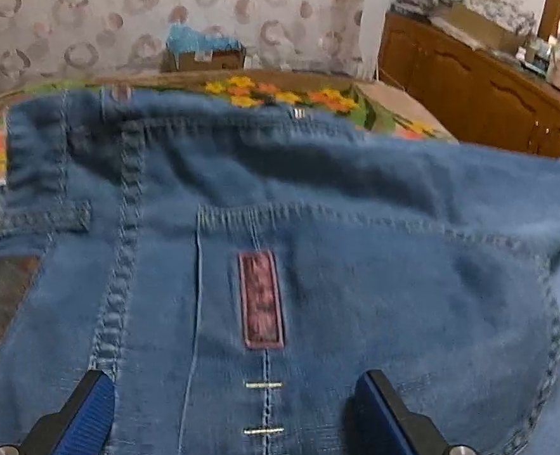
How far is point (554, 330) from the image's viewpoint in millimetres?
143

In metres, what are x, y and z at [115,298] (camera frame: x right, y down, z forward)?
(-0.072, 0.030, 0.159)

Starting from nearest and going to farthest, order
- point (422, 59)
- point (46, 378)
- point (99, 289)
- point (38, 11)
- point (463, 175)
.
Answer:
point (46, 378) < point (99, 289) < point (463, 175) < point (38, 11) < point (422, 59)

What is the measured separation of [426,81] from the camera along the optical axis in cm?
182.3

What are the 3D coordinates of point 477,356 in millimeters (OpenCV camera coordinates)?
(82, 49, 138)

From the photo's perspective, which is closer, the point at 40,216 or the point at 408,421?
the point at 408,421

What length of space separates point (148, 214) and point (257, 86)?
3.631 feet

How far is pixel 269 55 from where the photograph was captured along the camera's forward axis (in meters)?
1.899

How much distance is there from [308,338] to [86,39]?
1898 millimetres

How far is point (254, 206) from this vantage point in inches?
8.04

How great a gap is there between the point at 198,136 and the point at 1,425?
0.547 ft

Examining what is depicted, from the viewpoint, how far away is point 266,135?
8.30 inches

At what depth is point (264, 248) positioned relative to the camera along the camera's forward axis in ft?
0.610

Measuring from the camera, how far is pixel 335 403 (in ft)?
0.425

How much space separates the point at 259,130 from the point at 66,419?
0.563 ft

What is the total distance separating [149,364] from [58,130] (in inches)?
5.61

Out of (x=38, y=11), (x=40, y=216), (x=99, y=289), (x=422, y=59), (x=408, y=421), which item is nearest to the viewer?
(x=408, y=421)

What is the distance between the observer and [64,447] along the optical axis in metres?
0.069

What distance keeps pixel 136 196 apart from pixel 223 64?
162.9cm

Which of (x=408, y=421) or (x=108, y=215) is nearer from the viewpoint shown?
(x=408, y=421)

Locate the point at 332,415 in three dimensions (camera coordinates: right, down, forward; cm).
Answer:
(2.0, 6.5, 12.5)

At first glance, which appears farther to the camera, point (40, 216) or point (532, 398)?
point (40, 216)

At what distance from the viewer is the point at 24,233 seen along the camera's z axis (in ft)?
0.575
